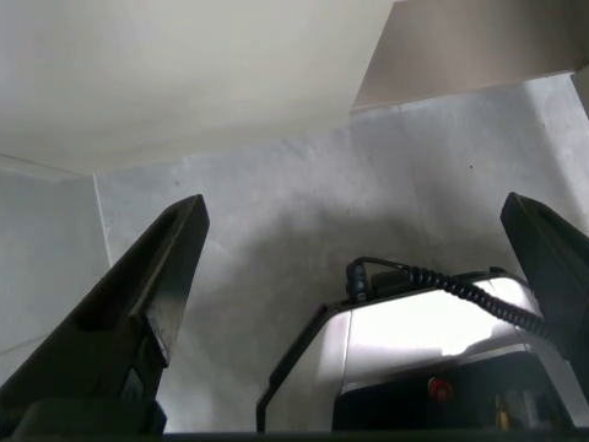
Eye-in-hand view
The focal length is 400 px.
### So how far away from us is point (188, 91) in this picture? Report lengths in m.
0.366 m

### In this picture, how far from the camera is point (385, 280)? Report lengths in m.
0.505 m

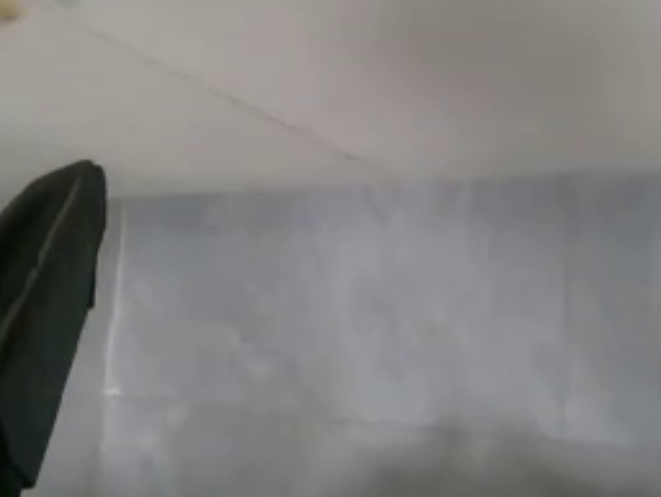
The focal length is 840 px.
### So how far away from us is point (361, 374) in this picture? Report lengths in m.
0.887 m

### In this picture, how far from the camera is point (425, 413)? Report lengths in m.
0.843 m

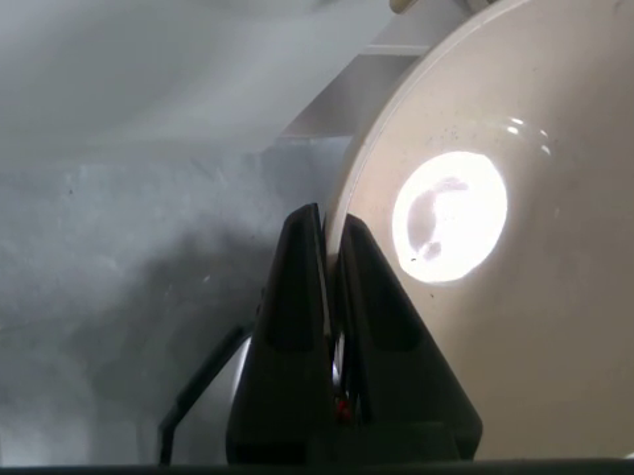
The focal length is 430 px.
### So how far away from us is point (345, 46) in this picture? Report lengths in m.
0.338 m

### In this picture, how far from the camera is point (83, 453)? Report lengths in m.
0.649 m

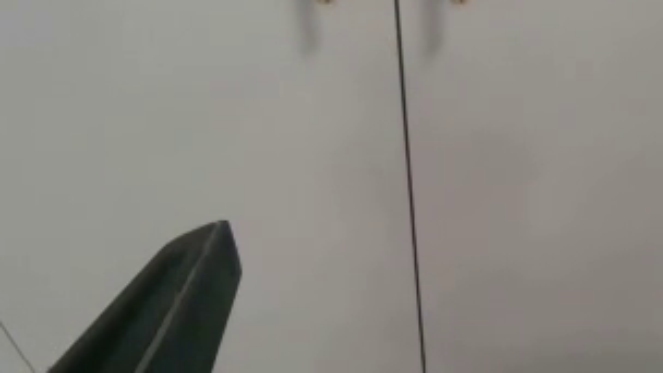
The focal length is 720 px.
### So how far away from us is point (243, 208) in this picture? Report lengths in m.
0.589 m

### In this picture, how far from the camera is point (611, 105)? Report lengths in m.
0.485 m

